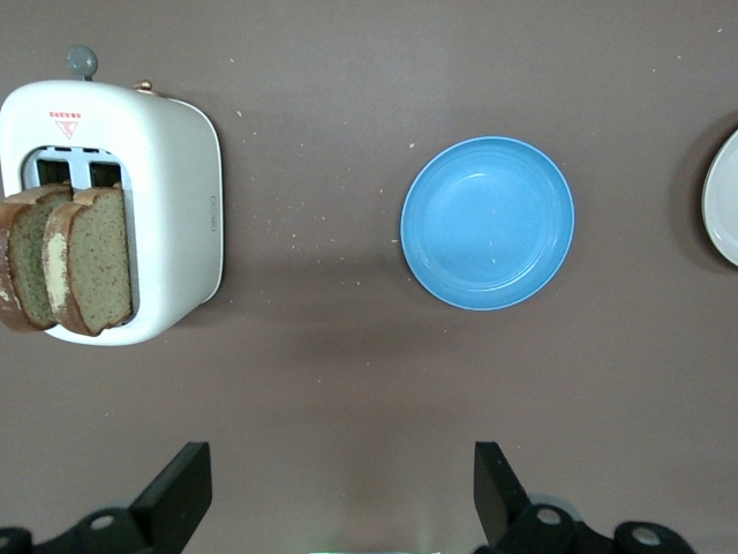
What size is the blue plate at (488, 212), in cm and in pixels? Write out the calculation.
True size ≈ 19.8 cm
Opposite edges: (424, 286), (551, 160)
Size in pixels = √((551 - 424)² + (286 - 160)²) = 179 px
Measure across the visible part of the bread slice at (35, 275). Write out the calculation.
True size ≈ 10.7 cm
Opposite edges: (35, 187), (35, 330)
Size in pixels = 330 - 187 = 143 px
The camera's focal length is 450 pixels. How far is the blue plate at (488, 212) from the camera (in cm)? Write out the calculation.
Depth = focal length × true size / size in pixels = 450 × 19.8 / 179 = 49.8 cm
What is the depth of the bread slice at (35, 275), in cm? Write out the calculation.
Depth = focal length × true size / size in pixels = 450 × 10.7 / 143 = 33.7 cm
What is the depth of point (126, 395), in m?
0.582
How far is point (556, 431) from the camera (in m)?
0.602
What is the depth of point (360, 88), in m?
0.488
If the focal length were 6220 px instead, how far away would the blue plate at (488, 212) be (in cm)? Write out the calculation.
Depth = focal length × true size / size in pixels = 6220 × 19.8 / 179 = 688.0 cm
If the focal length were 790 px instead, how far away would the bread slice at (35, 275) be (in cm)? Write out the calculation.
Depth = focal length × true size / size in pixels = 790 × 10.7 / 143 = 59.1 cm
